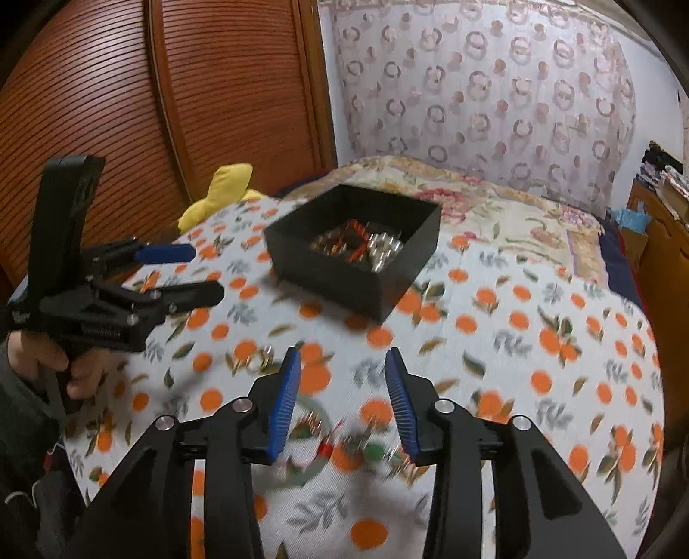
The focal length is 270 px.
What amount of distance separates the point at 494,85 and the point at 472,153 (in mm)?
581

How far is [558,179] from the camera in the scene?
4.274ft

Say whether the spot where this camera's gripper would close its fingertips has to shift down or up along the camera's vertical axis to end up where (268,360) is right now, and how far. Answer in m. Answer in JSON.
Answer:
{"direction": "down", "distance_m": 0.020}

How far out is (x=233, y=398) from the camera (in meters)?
0.177

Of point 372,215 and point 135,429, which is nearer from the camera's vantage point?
point 135,429

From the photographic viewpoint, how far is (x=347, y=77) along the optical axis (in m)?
1.659

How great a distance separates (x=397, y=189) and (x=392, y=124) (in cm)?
112.9

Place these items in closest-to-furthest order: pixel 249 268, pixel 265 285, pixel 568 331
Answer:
pixel 568 331
pixel 265 285
pixel 249 268

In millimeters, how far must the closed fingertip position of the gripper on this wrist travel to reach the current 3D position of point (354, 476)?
76

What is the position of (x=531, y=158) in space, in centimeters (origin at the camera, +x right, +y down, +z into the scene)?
(133.4, -93.0, 135.3)

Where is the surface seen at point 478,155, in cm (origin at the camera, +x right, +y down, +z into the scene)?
(99.7, -98.9, 158.7)

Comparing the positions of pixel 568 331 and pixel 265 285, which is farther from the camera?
pixel 265 285

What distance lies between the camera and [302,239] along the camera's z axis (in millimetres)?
286

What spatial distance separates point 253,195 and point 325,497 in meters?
0.705

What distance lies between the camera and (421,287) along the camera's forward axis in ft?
0.794

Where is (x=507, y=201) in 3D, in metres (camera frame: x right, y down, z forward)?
(0.723, -0.391, 0.962)

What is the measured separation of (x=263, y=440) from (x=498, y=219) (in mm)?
1053

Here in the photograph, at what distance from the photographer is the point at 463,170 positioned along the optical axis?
1.732 meters

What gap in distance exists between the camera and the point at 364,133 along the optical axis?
1960 millimetres

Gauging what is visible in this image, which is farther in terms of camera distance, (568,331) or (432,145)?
(432,145)

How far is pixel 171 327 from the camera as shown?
23.6 centimetres

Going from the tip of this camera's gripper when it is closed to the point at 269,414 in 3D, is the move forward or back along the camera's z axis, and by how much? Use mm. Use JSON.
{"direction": "back", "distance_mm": 55}

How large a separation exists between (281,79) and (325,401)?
1236 mm

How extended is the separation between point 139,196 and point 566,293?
1.022 metres

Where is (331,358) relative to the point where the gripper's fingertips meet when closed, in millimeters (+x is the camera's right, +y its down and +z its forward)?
(-10, 15, 68)

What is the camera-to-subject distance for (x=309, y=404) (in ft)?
0.559

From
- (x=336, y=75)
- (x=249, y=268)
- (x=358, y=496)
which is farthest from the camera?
(x=336, y=75)
